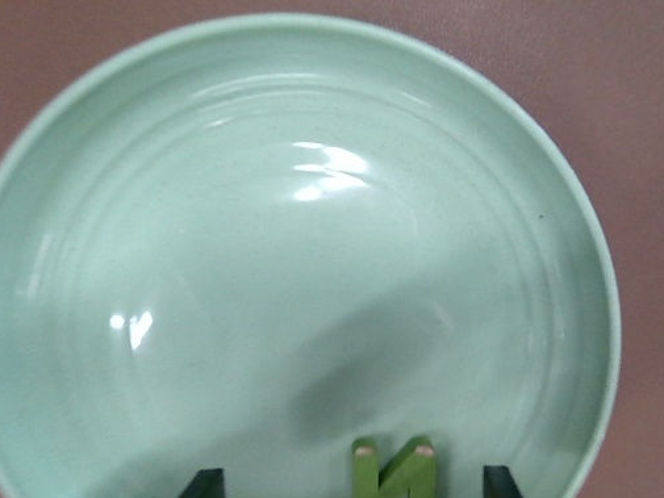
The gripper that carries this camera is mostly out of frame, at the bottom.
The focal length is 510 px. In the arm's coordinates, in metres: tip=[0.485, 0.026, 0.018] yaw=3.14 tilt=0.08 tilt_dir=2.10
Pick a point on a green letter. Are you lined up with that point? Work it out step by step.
Green letter: pixel (408, 475)
Going straight down, the gripper lands at: (353, 458)
Offset right in the image ≈ 0.019 m
Offset up in the image ≈ -0.006 m
Image right, in the arm's axes = (cos(yaw), sin(yaw)) = (cos(3.14), sin(3.14)) = (-1.000, 0.002)
Image up, in the arm's axes = (-sin(yaw), cos(yaw)) = (-0.002, -1.000)
Move = offset right · image right + offset up · image up = 0.019 · (-1.000, 0.002) + (-0.006) · (-0.002, -1.000) = (-0.019, 0.006) m
Target = tip + move = (0.485, 0.026) + (-0.019, 0.006) = (0.466, 0.032) m
Length of the move = √((-0.019)² + 0.006²) = 0.01992 m
Lined up (within 0.02 m)? 0.01992 < 0.02, so yes
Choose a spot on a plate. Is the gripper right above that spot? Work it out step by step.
Plate: pixel (283, 238)
Going straight down, the gripper lands at: (353, 458)
Offset right in the image ≈ -0.020 m
Offset up in the image ≈ 0.077 m
Image right, in the arm's axes = (cos(yaw), sin(yaw)) = (cos(3.14), sin(3.14)) = (-1.000, 0.002)
Image up, in the arm's axes = (-sin(yaw), cos(yaw)) = (-0.002, -1.000)
Move = offset right · image right + offset up · image up = -0.020 · (-1.000, 0.002) + 0.077 · (-0.002, -1.000) = (0.020, -0.077) m
Target = tip + move = (0.485, 0.026) + (0.020, -0.077) = (0.505, -0.051) m
Length of the move = √(0.020² + (-0.077)²) = 0.080 m
Lined up (within 0.02 m)? 0.080 ≥ 0.02, so no
